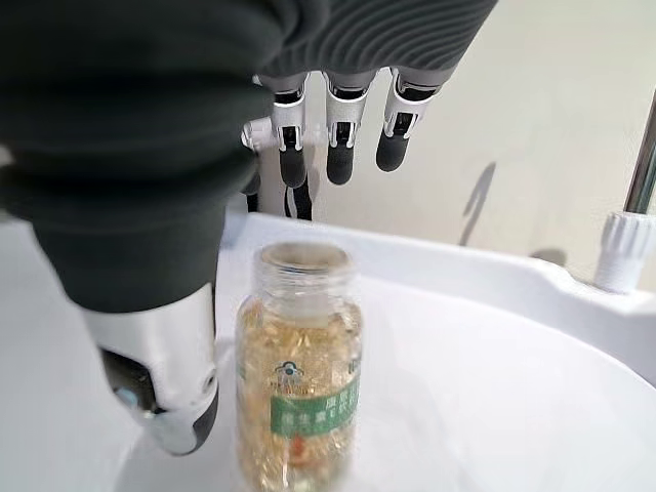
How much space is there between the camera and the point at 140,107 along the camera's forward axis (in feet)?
0.122

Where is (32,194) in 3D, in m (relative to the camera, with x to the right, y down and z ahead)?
(-0.037, -0.007, 0.040)

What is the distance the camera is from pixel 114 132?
38 millimetres

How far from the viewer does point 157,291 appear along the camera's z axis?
51 mm

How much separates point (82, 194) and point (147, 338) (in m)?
0.026

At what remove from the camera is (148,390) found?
0.197ft

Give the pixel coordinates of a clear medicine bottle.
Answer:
(296, 380)

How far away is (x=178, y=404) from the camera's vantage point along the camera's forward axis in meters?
0.065

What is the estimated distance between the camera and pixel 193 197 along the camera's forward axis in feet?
0.150

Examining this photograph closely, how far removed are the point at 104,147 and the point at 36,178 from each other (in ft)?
0.037

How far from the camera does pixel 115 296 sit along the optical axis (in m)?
0.049

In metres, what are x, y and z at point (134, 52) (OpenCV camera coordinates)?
(-0.021, -0.022, 0.035)

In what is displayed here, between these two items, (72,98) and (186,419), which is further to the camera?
(186,419)

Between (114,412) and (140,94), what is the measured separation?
21.4 centimetres

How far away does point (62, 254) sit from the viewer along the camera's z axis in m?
0.046

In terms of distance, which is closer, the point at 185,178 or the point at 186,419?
the point at 185,178
